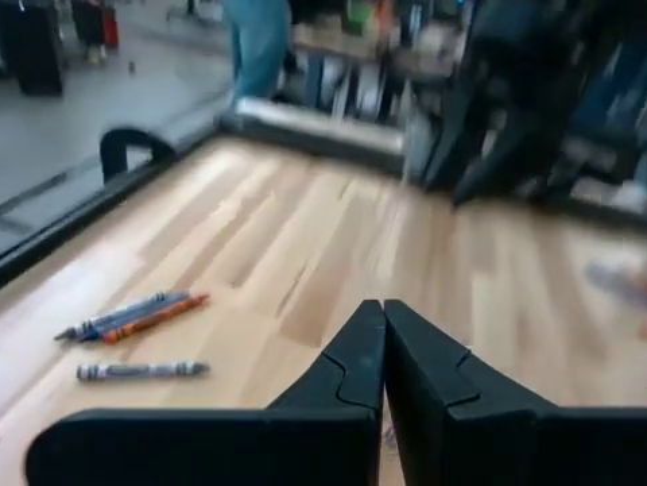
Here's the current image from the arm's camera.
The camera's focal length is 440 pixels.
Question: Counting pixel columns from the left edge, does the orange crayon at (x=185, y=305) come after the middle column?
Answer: no

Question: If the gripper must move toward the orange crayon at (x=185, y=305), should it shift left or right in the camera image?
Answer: left

